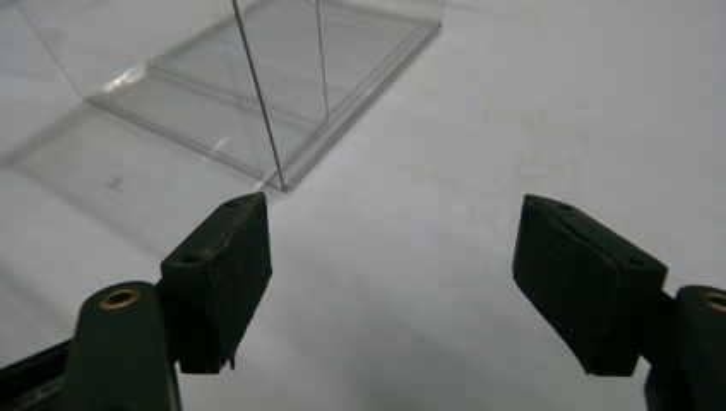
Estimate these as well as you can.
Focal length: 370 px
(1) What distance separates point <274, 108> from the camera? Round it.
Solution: About 9 inches
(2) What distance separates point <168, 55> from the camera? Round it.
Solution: About 10 inches
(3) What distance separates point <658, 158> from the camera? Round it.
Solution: About 7 inches
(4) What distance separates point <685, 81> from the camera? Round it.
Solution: About 9 inches
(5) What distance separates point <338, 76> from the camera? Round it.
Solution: About 9 inches
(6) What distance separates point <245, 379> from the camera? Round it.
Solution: About 5 inches
